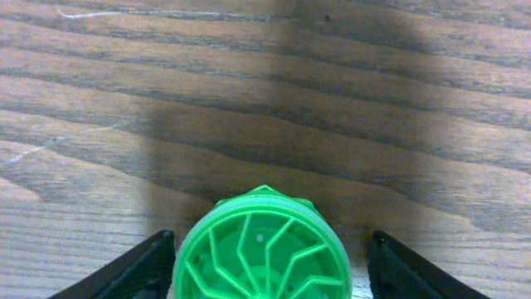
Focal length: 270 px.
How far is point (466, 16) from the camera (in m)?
0.091
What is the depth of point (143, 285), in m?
0.075
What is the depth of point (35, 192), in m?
0.102
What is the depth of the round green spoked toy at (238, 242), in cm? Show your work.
Actual size ≈ 4.4 cm
Edges: (182, 242), (340, 242)
Size in the image = 340 − 182 = 158 px
Distance = focal length × actual size / size in the image = 270 × 4.4 / 158 = 7.5 cm
